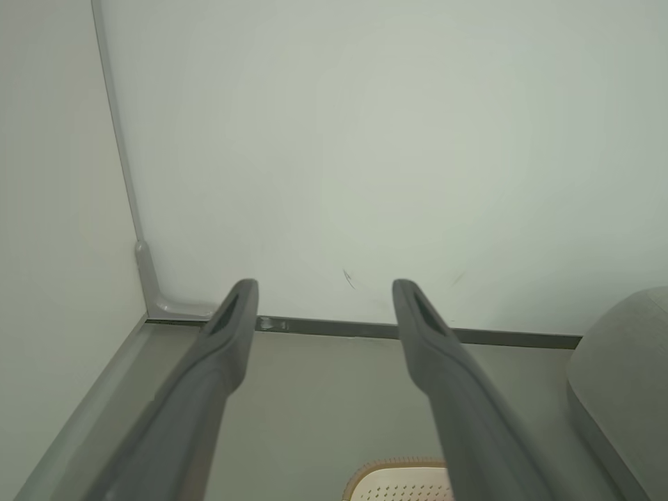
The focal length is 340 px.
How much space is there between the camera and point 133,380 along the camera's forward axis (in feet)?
2.42

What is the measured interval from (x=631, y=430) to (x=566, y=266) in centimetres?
42.4

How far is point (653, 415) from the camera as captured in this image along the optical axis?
0.49m

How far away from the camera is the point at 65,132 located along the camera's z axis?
0.56m

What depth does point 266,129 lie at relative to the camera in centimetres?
72.6

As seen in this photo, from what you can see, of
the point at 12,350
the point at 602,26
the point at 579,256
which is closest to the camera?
the point at 12,350

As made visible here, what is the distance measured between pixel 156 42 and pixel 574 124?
0.86m

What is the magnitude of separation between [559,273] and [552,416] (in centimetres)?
34.9

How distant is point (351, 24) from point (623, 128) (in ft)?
1.97

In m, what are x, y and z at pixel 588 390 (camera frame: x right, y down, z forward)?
(0.492, 0.271, 0.625)

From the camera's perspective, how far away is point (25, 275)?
0.48 metres

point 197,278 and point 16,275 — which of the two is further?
point 197,278

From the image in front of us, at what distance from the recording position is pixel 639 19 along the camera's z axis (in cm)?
61.1

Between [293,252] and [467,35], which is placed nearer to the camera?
[467,35]

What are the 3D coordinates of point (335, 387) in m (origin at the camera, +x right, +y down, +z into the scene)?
(0.004, 0.320, 0.776)

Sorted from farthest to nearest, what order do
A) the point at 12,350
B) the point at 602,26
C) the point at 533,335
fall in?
the point at 533,335 → the point at 602,26 → the point at 12,350

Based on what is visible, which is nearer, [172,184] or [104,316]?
[104,316]

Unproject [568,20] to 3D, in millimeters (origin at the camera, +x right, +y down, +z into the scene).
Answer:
(436, -428, 619)

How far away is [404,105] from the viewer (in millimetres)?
698

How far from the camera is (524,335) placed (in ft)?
3.08

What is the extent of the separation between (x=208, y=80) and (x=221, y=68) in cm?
3.6

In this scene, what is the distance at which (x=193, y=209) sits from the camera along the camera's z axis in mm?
798

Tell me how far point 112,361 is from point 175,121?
526mm
